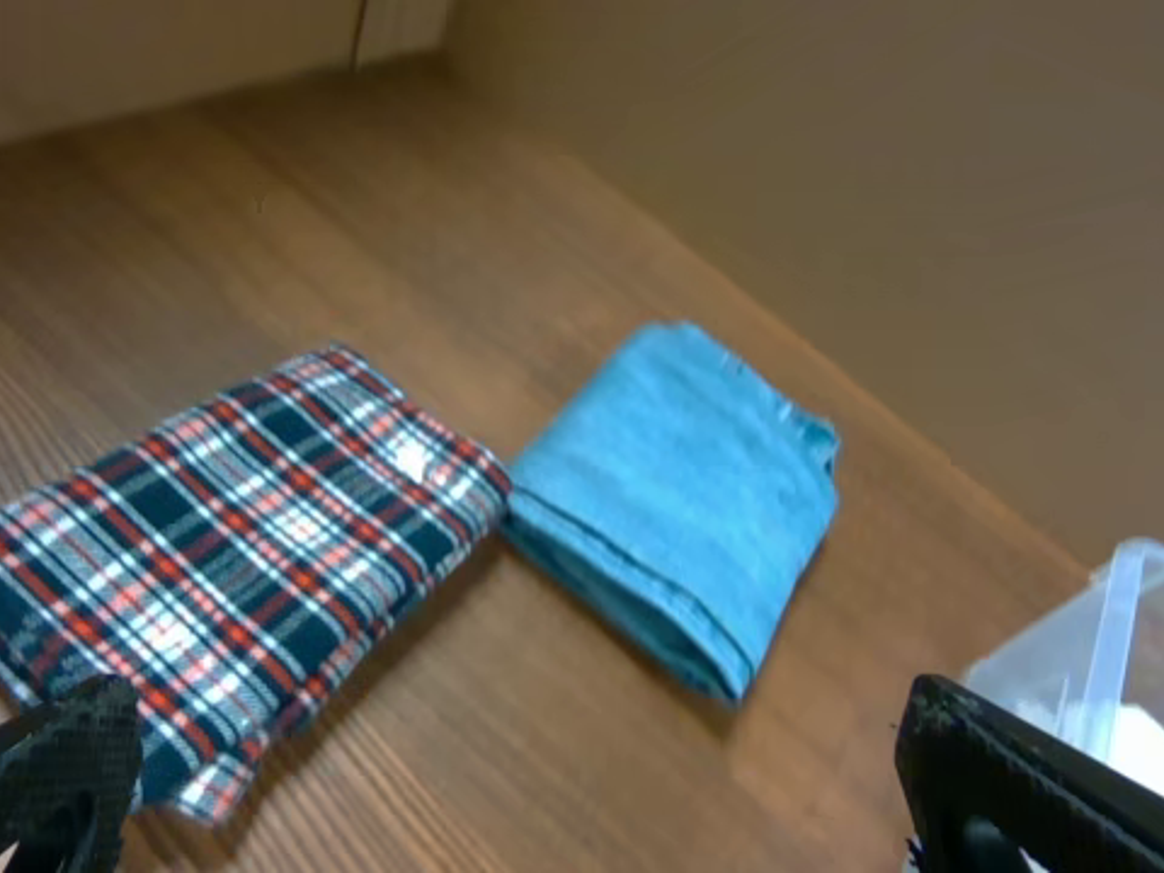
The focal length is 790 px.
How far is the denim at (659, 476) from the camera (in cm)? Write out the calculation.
Physical size ≈ 17.0 cm
Edges: (568, 403), (795, 585)
Size in pixels = sqrt((795 - 568)^2 + (585 - 403)^2) = 291 px
Distance from the camera = focal length * physical size / size in pixels = 790 * 17.0 / 291 = 46.2 cm
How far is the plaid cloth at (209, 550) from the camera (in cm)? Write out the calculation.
Physical size ≈ 14.1 cm
Edges: (108, 455), (344, 678)
Size in pixels = sqrt((344 - 108)^2 + (678 - 455)^2) = 325 px
Distance from the camera = focal length * physical size / size in pixels = 790 * 14.1 / 325 = 34.3 cm
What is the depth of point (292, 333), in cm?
48.8
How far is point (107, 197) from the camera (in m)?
0.505
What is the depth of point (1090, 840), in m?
0.065
